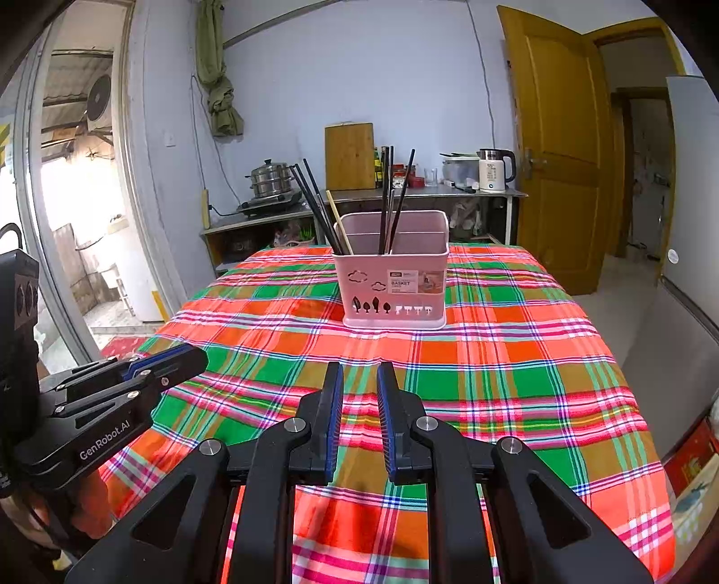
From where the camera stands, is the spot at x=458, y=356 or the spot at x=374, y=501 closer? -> The spot at x=374, y=501
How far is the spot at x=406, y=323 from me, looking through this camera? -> Approximately 0.377 m
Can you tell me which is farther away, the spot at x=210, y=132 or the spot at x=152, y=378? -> The spot at x=210, y=132
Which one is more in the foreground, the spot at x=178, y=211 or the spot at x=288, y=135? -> The spot at x=178, y=211
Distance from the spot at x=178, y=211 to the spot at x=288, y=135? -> Approximately 0.886 m
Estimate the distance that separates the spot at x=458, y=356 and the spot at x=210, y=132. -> Approximately 1.925 m
